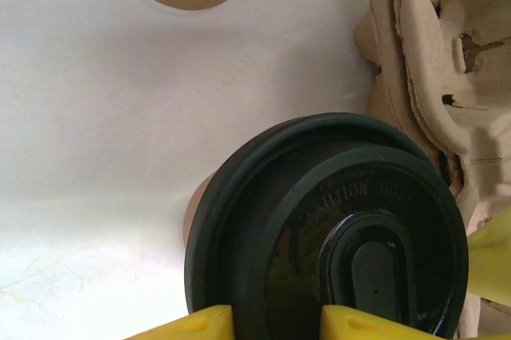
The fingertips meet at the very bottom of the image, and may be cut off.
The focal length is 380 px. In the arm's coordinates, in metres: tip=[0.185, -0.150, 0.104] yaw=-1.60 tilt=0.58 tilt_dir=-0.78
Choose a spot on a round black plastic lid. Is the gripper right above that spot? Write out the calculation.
Round black plastic lid: at (329, 210)
Going straight down, the gripper lands at: (277, 323)
Gap right in the picture ≈ 0.012 m
Gap up in the picture ≈ 0.027 m
Picture right, in the arm's axes = (cos(yaw), sin(yaw)) = (cos(-1.60), sin(-1.60)) = (-0.029, -1.000)
Picture up, in the arm's axes = (-sin(yaw), cos(yaw)) = (1.000, -0.029)
Move = gap right × picture right + gap up × picture up = 0.012 × (-0.029, -1.000) + 0.027 × (1.000, -0.029) = (0.027, -0.013) m
Target = tip + move = (0.185, -0.150) + (0.027, -0.013) = (0.212, -0.163) m
Length of the move = √(0.027² + (-0.013)²) = 0.030 m
Lined up (within 0.02 m)? 0.030 ≥ 0.02, so no
